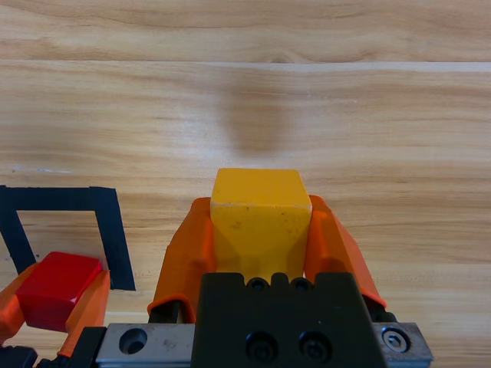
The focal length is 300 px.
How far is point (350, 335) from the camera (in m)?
0.07
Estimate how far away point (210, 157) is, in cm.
21.0
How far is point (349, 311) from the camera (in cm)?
7.2
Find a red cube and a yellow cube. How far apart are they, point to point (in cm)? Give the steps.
Red cube: at (48, 295), depth ~ 20.0 cm
Yellow cube: at (261, 207), depth ~ 11.7 cm
Offset across the image ~ 15.3 cm
Depth offset = 20.0 - 11.7 = 8.3 cm
Straight-line distance = sqrt(offset across the image**2 + depth offset**2) = sqrt(15.3**2 + 8.3**2) = 17.4 cm
